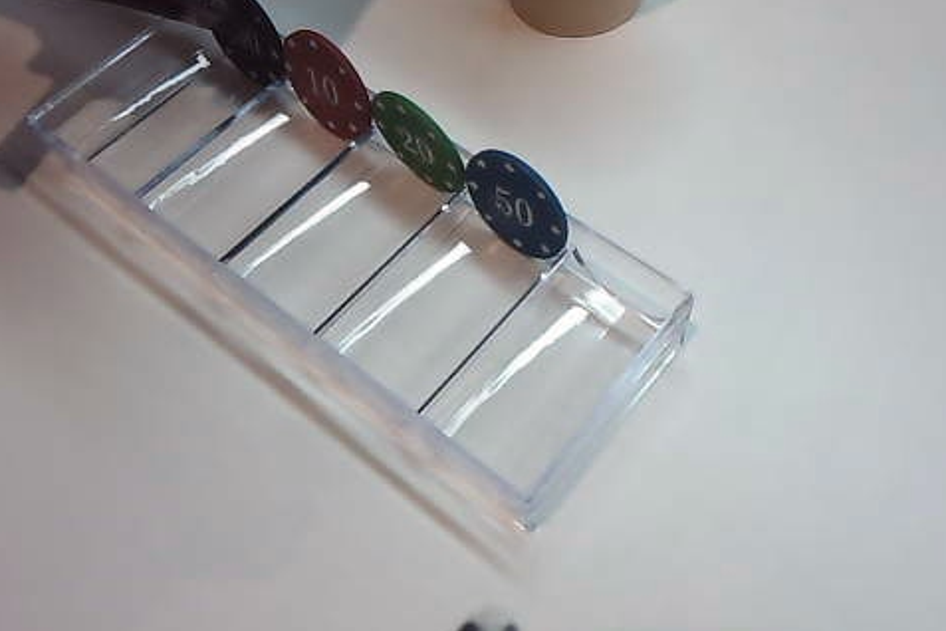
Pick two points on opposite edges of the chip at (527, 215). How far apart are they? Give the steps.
Real size ≈ 3.7 cm
Endpoints: (475, 155), (558, 251)
Size in the image = √((558 - 475)² + (251 - 155)²) = 127 px
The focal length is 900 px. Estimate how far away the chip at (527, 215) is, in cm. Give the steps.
Distance = focal length × real size / size in the image = 900 × 3.7 / 127 = 26.2 cm
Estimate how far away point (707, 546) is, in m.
0.24
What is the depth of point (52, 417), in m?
0.26
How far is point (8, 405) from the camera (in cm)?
26.4
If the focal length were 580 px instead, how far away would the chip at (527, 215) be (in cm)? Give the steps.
Distance = focal length × real size / size in the image = 580 × 3.7 / 127 = 16.9 cm
